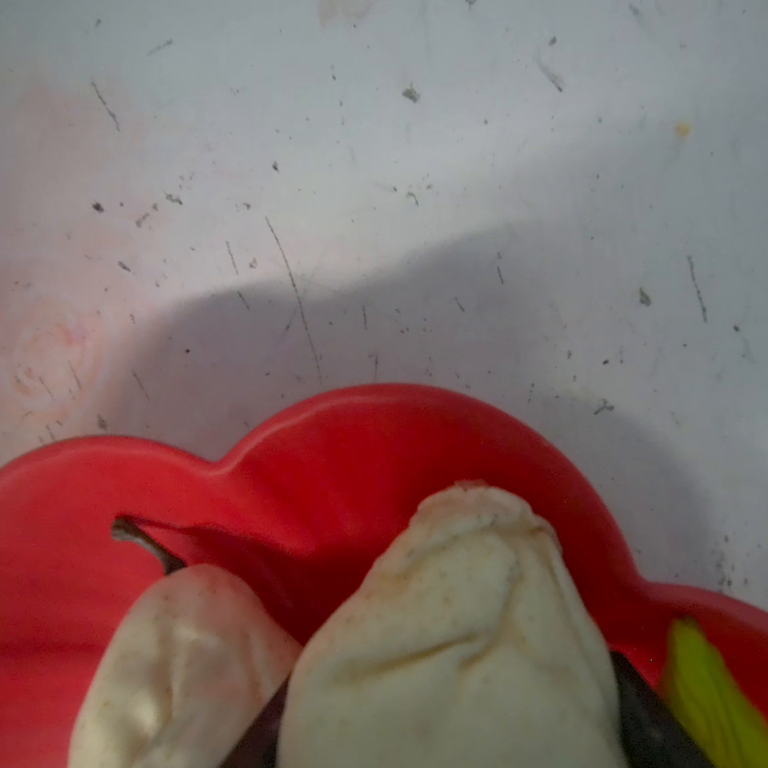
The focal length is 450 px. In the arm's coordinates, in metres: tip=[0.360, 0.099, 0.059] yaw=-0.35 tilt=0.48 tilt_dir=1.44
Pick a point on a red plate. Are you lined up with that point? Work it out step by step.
Red plate: at (44, 590)
Where the gripper would land: (465, 585)
Error right in the picture ≈ -0.104 m
Error up in the picture ≈ 0.007 m
Picture right, in the arm's axes = (cos(yaw), sin(yaw)) = (cos(-0.35), sin(-0.35)) = (0.939, -0.343)
Picture up, in the arm's axes = (-sin(yaw), cos(yaw)) = (0.343, 0.939)
Move = error right × picture right + error up × picture up = -0.104 × (0.939, -0.343) + 0.007 × (0.343, 0.939) = (-0.095, 0.042) m
New position = tip + move = (0.360, 0.099) + (-0.095, 0.042) = (0.265, 0.141) m
Length of the move = √((-0.095)² + 0.042²) = 0.104 m
Lined up (within 0.02 m)? 0.104 ≥ 0.02, so no
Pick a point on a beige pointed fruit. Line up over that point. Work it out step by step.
Beige pointed fruit: at (461, 612)
Where the gripper would land: (465, 585)
Error right in the picture ≈ 0.005 m
Error up in the picture ≈ 0.022 m, ignoring height (the point only appears below the landing spot because of the viewpoint)
Picture right, in the arm's axes = (cos(yaw), sin(yaw)) = (cos(-0.35), sin(-0.35)) = (0.939, -0.343)
Picture up, in the arm's axes = (-sin(yaw), cos(yaw)) = (0.343, 0.939)
Move = error right × picture right + error up × picture up = 0.005 × (0.939, -0.343) + 0.022 × (0.343, 0.939) = (0.012, 0.019) m
New position = tip + move = (0.360, 0.099) + (0.012, 0.019) = (0.372, 0.118) m
Length of the move = √(0.012² + 0.019²) = 0.022 m
Already lined up (within 0.02 m)? 0.022 ≥ 0.02, so no
